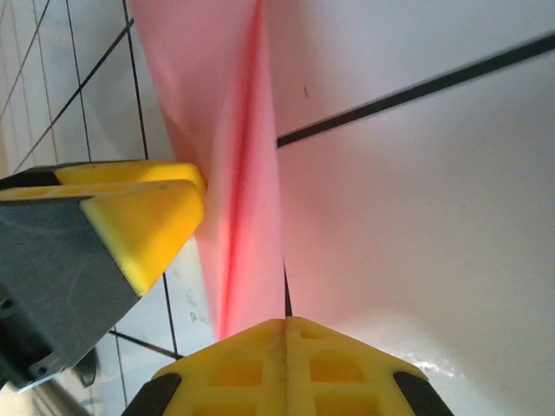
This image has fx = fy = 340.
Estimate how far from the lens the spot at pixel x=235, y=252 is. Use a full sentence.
The photo places the spot at pixel x=235, y=252 at a depth of 15.3 centimeters.
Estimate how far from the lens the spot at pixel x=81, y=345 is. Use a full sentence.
The photo places the spot at pixel x=81, y=345 at a depth of 10.9 centimeters.
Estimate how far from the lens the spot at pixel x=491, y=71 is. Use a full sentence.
The photo places the spot at pixel x=491, y=71 at a depth of 7.9 centimeters.
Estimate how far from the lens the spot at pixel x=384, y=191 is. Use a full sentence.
The photo places the spot at pixel x=384, y=191 at a depth of 10.0 centimeters.
